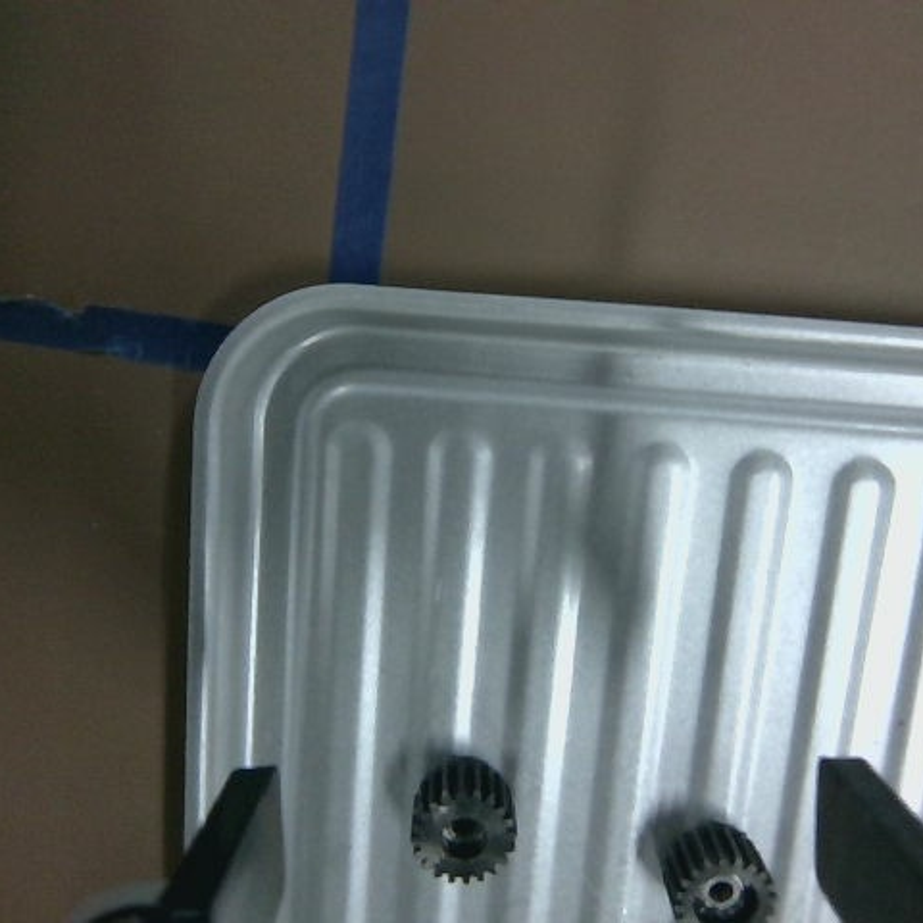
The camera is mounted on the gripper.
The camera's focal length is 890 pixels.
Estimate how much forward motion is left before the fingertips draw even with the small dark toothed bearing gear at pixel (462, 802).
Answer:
19 millimetres.
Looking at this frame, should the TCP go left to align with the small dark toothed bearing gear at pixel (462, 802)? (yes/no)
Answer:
Yes.
